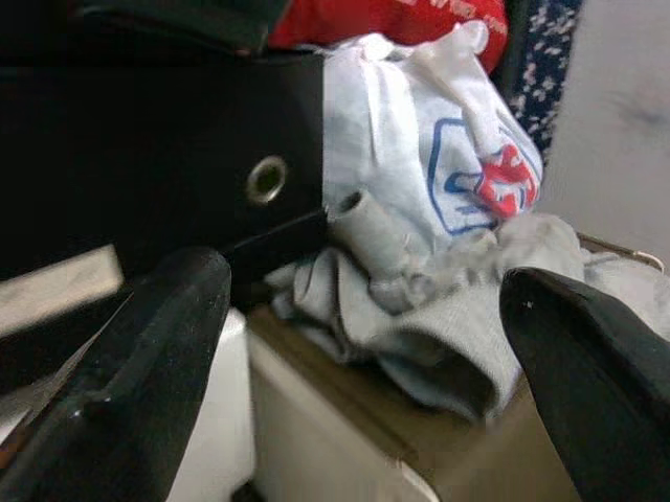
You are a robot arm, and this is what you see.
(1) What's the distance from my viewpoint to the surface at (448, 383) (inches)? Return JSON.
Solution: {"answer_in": 8.2}
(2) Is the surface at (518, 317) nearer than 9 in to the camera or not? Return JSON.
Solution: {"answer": true}
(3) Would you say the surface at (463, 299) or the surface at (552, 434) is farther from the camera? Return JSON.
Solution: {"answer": "surface at (463, 299)"}
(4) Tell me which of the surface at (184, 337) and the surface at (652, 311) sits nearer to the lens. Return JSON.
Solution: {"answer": "surface at (184, 337)"}
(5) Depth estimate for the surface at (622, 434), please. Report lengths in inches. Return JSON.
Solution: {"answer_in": 2.4}
